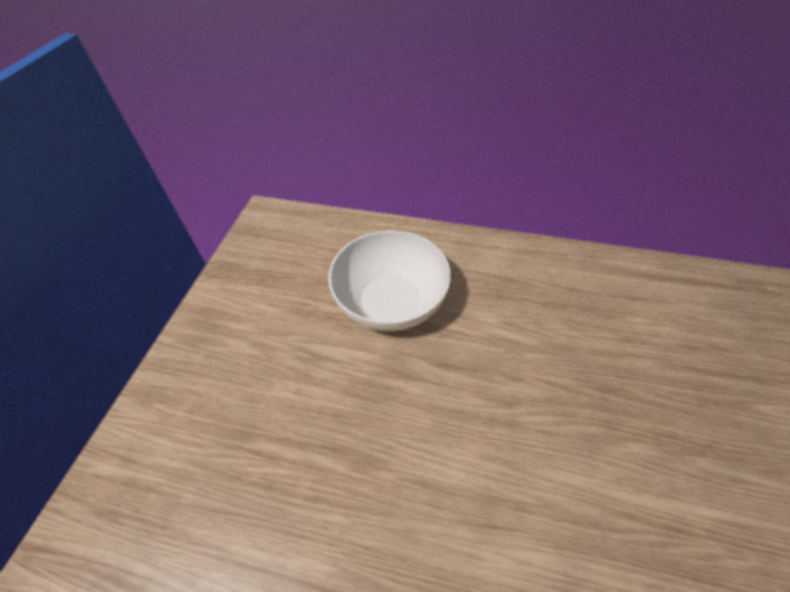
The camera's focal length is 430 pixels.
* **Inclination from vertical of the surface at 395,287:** 90°
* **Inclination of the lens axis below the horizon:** 52°
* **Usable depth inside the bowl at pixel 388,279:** 58 mm
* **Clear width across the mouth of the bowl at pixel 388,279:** 160 mm
